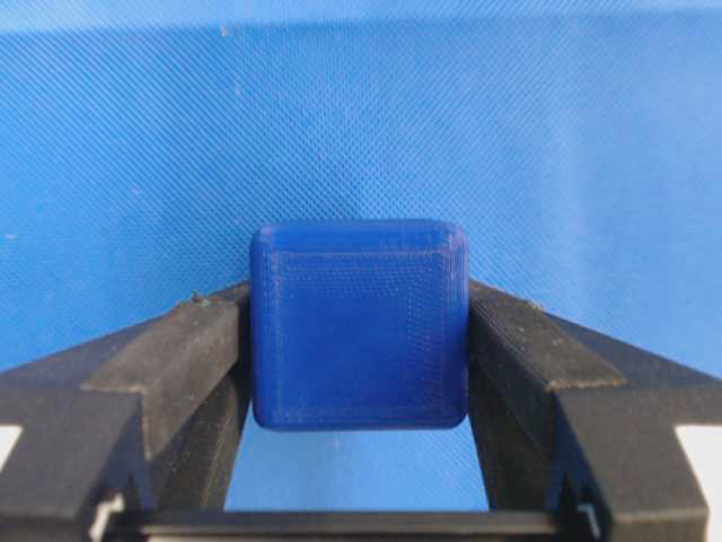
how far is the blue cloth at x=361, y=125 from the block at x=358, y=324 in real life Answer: 0.069 metres
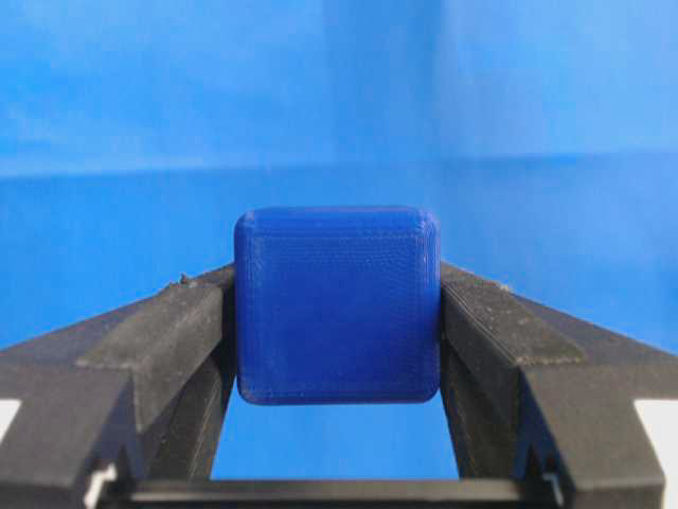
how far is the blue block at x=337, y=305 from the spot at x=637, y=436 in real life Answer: 0.064 metres
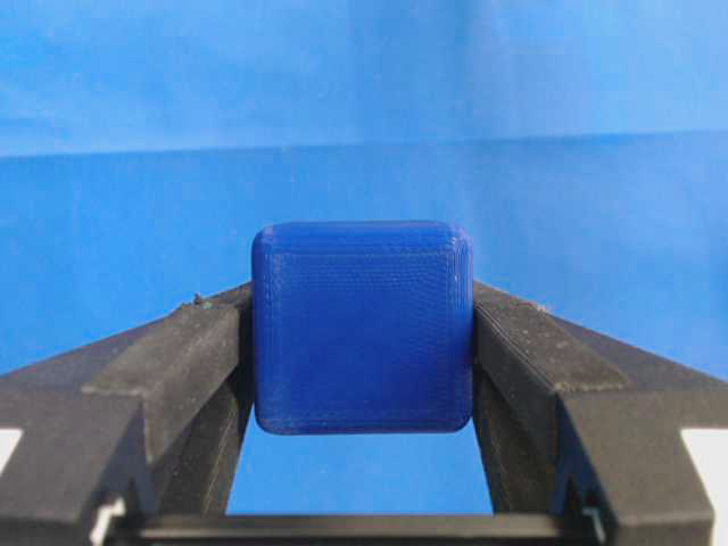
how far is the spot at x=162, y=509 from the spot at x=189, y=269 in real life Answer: 0.229 metres
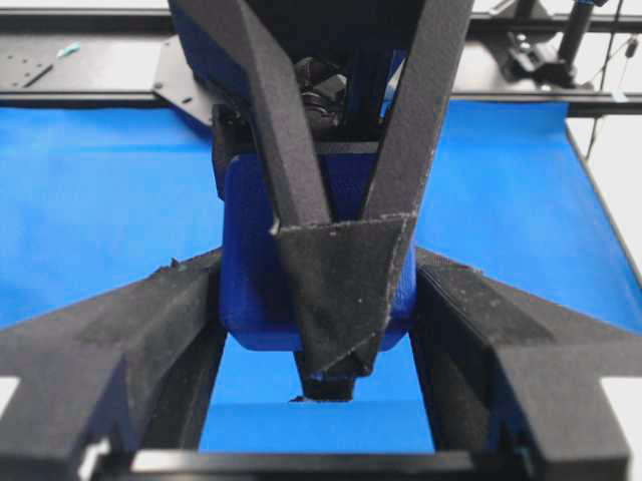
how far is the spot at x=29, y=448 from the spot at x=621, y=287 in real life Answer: 0.503 metres
